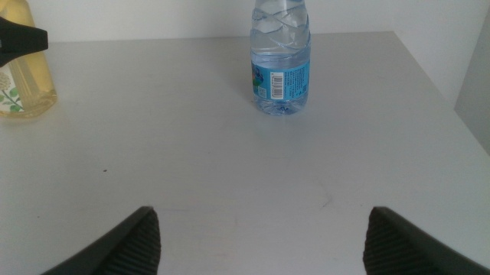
the bottle @ [279, 33] distance from fingertips: 277mm.
